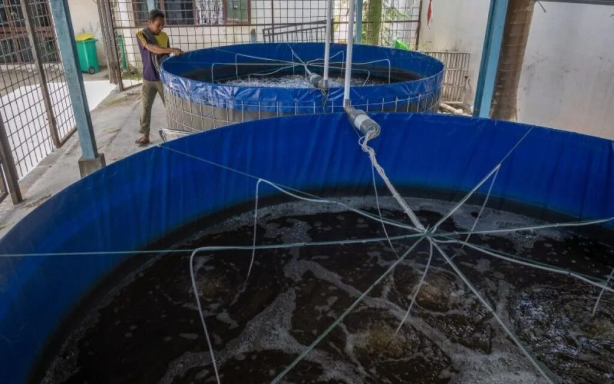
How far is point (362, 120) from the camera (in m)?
3.85
